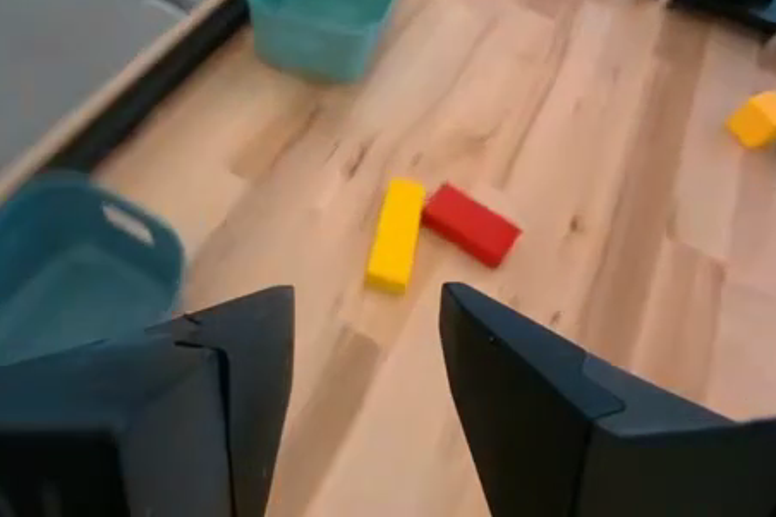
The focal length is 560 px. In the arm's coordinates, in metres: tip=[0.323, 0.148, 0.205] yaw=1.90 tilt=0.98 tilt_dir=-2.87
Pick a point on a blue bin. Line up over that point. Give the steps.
Blue bin: at (18, 294)
Where the gripper would land: (299, 494)
Offset right in the image ≈ -0.161 m
Offset up in the image ≈ 0.095 m
Image right, in the arm's axes = (cos(yaw), sin(yaw)) = (cos(1.90), sin(1.90)) = (-0.323, 0.946)
Image up, in the arm's axes = (-sin(yaw), cos(yaw)) = (-0.946, -0.323)
Move = offset right · image right + offset up · image up = -0.161 · (-0.323, 0.946) + 0.095 · (-0.946, -0.323) = (-0.038, -0.183) m
New position = tip + move = (0.323, 0.148) + (-0.038, -0.183) = (0.285, -0.035) m
Length of the move = √((-0.038)² + (-0.183)²) = 0.187 m
Lined up already (within 0.02 m)? 0.187 ≥ 0.02, so no
